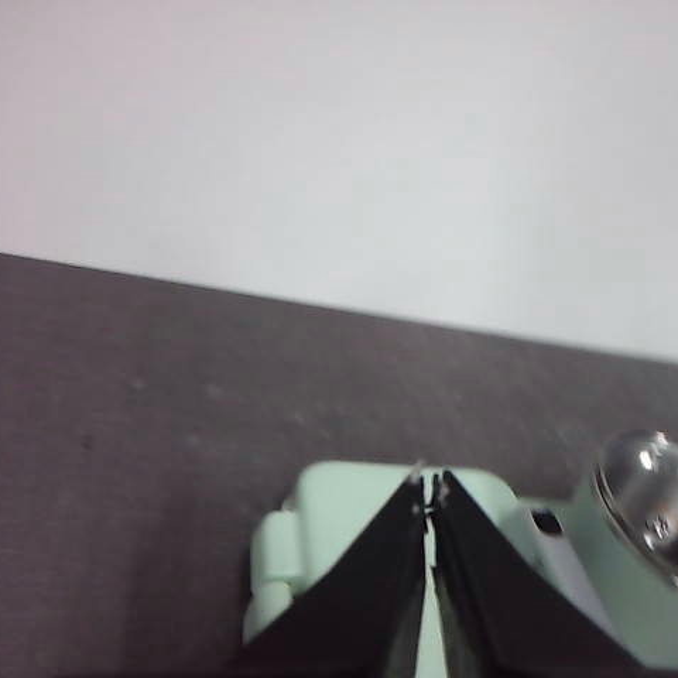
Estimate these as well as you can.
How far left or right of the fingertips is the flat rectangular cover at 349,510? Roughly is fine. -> 5 cm to the left
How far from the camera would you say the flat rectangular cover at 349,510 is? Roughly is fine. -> around 41 cm
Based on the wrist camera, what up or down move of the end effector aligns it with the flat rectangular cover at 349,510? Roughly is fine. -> 17 cm down
